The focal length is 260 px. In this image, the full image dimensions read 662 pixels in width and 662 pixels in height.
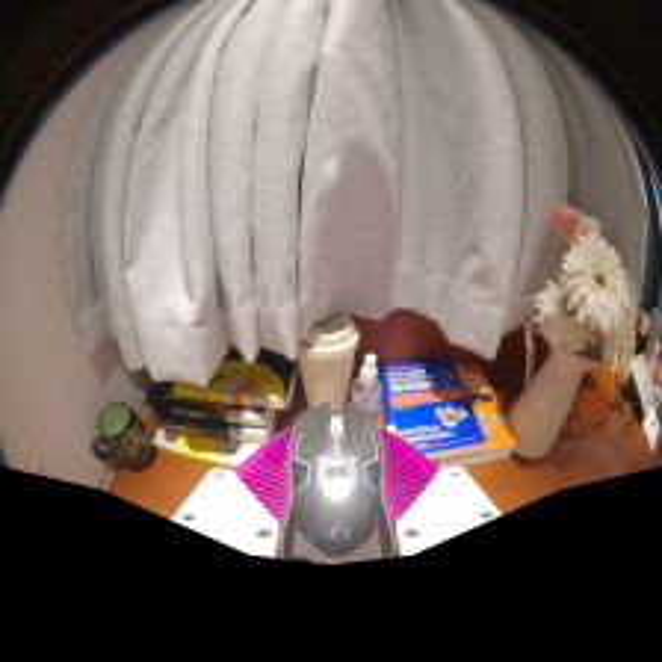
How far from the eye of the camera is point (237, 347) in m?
0.279

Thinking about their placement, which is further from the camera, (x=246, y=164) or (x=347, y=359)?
(x=347, y=359)

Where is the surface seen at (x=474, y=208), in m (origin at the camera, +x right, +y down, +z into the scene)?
(0.163, -0.139, 0.237)

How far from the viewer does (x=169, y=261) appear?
0.673ft

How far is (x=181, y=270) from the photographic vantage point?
207mm

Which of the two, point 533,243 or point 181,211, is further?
point 533,243

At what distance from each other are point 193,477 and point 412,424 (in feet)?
1.176

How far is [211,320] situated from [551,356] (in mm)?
462

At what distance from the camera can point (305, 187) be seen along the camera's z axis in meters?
0.212

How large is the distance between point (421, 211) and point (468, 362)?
327 mm

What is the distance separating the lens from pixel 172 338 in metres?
0.217

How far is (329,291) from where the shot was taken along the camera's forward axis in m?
0.310

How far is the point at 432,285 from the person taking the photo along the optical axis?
366 millimetres

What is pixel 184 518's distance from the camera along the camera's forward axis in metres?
0.073

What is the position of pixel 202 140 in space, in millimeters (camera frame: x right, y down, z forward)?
(-112, -164, 155)

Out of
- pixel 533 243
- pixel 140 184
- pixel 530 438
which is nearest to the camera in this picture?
pixel 140 184

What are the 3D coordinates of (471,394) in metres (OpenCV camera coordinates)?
(0.257, 0.118, 0.416)

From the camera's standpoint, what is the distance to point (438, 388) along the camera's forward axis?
0.414 m

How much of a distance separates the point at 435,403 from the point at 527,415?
0.555 ft

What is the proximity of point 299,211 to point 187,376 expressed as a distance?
20.0 centimetres

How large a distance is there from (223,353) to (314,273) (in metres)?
0.136

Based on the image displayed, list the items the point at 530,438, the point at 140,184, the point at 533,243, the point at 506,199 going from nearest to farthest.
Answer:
the point at 140,184 < the point at 506,199 < the point at 533,243 < the point at 530,438
